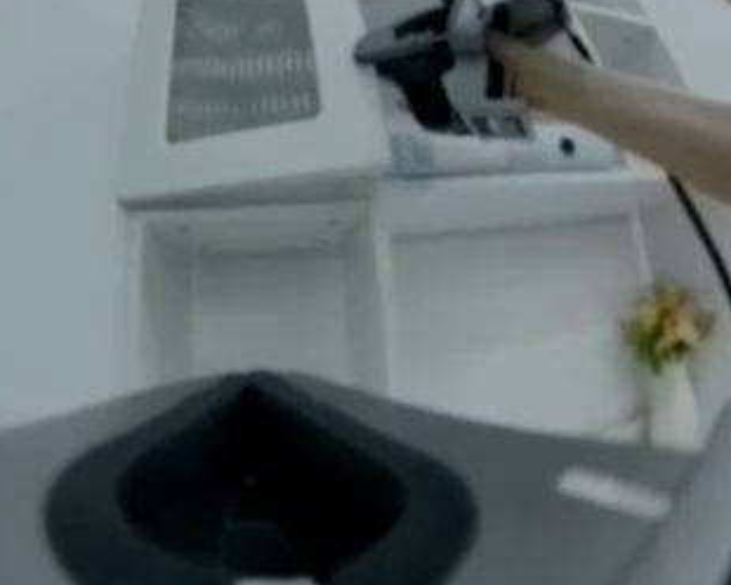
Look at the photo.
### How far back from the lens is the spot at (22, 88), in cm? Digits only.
48.6

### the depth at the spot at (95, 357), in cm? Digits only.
51.5

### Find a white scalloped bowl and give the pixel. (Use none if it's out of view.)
none

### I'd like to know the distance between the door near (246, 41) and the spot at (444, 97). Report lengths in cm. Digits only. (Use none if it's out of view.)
25.9

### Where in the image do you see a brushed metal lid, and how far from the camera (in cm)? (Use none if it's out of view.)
none

